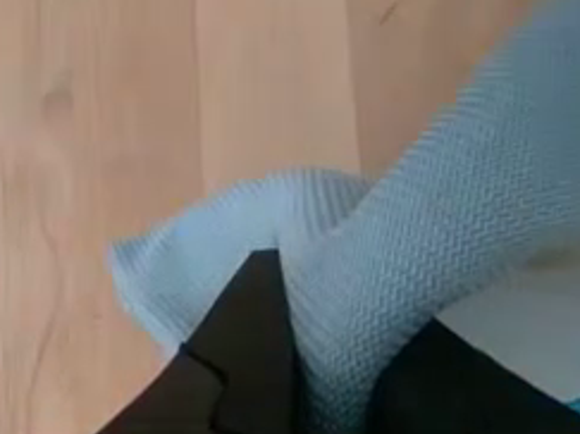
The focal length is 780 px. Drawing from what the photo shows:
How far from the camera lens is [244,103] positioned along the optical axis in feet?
0.702

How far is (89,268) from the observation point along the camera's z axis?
0.763ft

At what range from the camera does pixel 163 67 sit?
226mm

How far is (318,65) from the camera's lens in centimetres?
20.5

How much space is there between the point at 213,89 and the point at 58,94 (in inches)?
2.31

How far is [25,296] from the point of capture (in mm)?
243

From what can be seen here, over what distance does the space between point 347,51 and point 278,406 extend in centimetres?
15.0

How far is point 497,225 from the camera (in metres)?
0.089

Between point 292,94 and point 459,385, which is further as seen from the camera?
point 292,94

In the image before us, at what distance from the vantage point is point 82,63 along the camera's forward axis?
0.788 feet

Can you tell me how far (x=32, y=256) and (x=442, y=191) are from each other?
18.6 cm

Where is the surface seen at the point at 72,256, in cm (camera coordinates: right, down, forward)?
(-6.7, 1.2, 23.6)

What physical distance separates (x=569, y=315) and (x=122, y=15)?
0.504 feet

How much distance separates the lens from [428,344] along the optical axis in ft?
0.256

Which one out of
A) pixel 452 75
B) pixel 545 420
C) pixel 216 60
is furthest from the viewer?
pixel 216 60

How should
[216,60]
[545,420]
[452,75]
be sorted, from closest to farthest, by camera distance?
[545,420], [452,75], [216,60]

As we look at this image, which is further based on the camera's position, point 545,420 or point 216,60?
point 216,60

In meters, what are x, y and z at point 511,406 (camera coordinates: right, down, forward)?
(0.018, 0.015, 0.066)

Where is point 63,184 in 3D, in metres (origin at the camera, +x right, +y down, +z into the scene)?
(-0.072, -0.010, 0.240)

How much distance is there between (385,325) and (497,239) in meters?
0.018

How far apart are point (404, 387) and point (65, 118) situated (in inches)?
7.70

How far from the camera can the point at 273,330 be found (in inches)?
3.16
